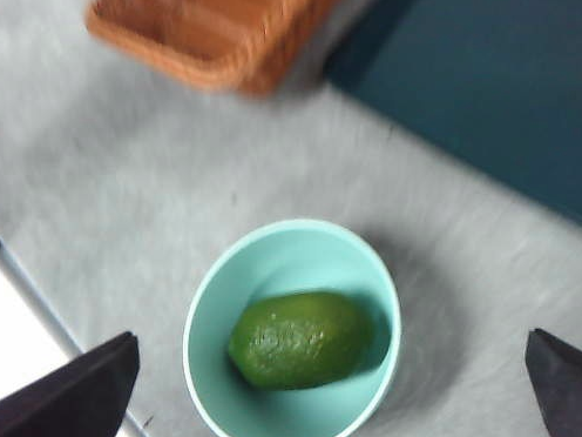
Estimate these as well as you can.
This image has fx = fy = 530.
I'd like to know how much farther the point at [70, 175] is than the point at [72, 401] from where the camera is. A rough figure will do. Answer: 37 centimeters
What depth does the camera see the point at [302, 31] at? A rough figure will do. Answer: 39 centimeters
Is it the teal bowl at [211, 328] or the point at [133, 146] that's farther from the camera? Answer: the point at [133, 146]
